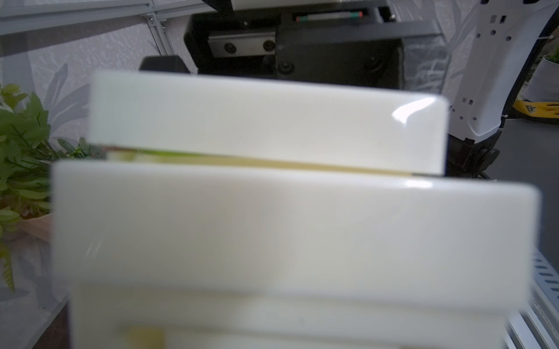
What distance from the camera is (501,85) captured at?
278mm

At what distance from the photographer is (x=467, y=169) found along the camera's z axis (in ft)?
1.193

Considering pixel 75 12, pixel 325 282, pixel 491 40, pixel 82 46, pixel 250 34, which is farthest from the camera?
pixel 82 46

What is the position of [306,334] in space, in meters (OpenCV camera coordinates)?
(0.005, 0.028, 0.036)

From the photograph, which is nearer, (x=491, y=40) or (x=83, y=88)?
(x=491, y=40)

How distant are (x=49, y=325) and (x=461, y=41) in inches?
44.99

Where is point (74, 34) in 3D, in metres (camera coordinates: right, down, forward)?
(-0.433, -0.278, 0.415)

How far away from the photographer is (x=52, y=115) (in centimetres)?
38.0

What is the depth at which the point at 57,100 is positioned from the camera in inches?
15.32

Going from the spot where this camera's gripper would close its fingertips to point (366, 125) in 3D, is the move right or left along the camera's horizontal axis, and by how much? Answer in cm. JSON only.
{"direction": "right", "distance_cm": 1.6}

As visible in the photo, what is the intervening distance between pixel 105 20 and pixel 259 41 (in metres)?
0.632

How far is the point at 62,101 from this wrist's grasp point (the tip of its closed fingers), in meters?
0.565

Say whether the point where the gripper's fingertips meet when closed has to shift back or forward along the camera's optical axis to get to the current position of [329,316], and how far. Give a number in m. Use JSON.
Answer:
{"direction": "back", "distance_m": 0.060}

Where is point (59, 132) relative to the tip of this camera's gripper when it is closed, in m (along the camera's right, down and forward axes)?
(-0.438, -0.128, 0.296)

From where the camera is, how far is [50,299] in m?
0.371

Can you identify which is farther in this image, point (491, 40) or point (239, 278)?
point (491, 40)

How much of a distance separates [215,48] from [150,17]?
693 millimetres

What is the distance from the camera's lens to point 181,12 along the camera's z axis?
1.840ft

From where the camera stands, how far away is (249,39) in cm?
9.1

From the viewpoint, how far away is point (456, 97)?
326 mm

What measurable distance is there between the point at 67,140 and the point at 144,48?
0.341 meters

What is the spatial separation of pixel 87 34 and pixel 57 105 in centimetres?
17.2

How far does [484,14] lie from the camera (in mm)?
256

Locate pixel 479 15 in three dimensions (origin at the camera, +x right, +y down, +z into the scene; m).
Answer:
(0.270, -0.199, 0.263)

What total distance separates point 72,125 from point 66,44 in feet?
0.504

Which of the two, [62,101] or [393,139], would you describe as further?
[62,101]

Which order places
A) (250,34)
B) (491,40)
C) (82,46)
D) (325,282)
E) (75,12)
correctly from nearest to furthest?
(325,282) < (250,34) < (491,40) < (75,12) < (82,46)
